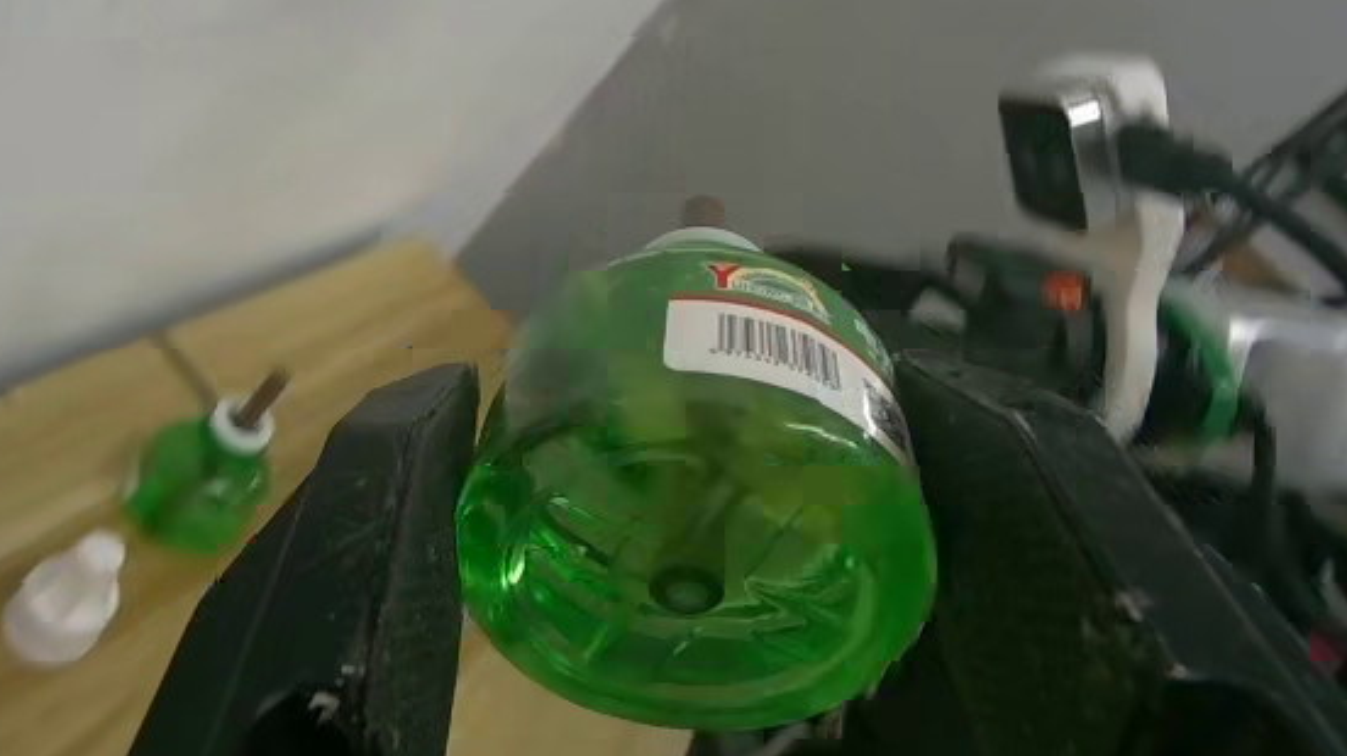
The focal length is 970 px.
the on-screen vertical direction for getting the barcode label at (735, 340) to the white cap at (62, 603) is down
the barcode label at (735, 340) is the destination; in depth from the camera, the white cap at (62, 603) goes closer
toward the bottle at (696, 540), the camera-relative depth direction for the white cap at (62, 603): closer
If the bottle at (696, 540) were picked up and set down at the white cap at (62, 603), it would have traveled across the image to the left.
